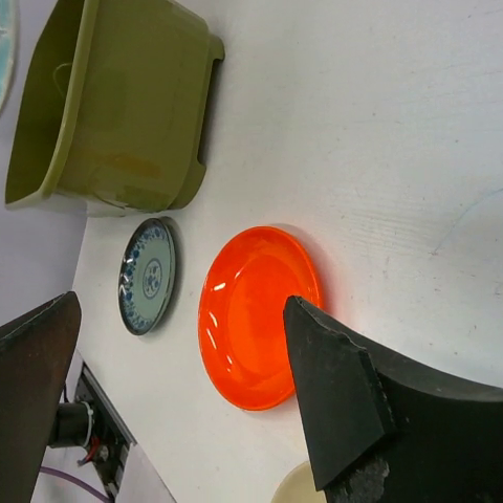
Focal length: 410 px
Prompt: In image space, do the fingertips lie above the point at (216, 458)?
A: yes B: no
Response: A

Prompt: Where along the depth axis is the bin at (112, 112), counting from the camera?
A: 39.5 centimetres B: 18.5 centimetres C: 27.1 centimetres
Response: A

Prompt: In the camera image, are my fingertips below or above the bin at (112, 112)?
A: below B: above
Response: A

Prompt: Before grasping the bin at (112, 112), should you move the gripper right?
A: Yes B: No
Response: B

